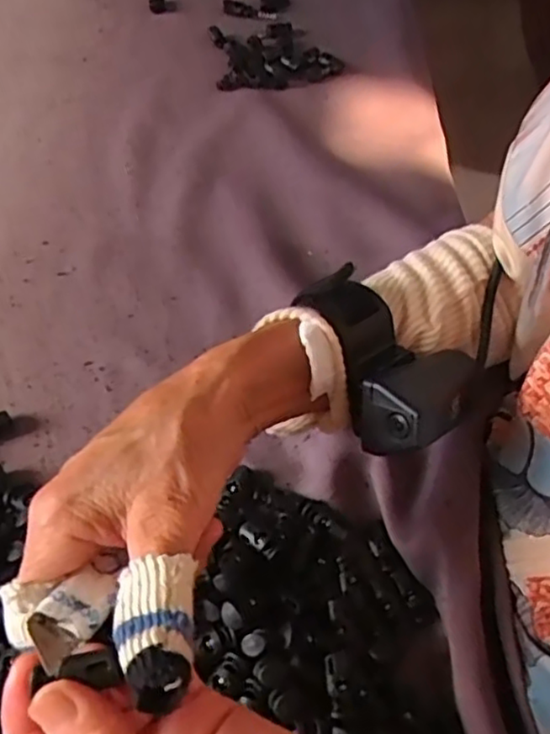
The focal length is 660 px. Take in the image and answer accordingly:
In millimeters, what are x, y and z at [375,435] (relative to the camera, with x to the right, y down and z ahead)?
(42, 29, 278)

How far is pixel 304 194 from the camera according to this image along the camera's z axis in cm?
48.9

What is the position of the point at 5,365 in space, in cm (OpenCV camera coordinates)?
(-16.7, -0.1, 40.9)

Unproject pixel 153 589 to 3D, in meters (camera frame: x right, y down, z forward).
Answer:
(-0.039, 0.071, 0.215)

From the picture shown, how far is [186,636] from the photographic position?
8.16 inches

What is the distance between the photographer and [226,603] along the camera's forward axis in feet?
1.03

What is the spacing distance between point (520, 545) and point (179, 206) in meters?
0.32

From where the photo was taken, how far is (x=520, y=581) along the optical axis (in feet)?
1.05

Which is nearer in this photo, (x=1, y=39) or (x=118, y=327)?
(x=118, y=327)

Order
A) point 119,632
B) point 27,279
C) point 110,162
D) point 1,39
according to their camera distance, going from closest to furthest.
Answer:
point 119,632 < point 27,279 < point 110,162 < point 1,39

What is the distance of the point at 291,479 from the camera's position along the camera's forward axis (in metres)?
0.38

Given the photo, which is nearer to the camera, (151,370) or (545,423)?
(545,423)

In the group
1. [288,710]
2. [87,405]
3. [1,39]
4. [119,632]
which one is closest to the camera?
[119,632]

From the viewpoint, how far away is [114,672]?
0.685 ft

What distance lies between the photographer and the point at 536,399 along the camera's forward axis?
0.990 feet

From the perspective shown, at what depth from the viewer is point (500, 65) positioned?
5.339 ft

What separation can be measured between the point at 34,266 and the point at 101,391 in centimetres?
11.2

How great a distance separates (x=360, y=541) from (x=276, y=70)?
402mm

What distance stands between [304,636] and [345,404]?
111mm

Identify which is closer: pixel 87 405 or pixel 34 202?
pixel 87 405

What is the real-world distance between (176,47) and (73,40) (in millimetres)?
91

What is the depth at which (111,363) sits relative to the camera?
41.2cm

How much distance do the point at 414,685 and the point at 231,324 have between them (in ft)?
0.75
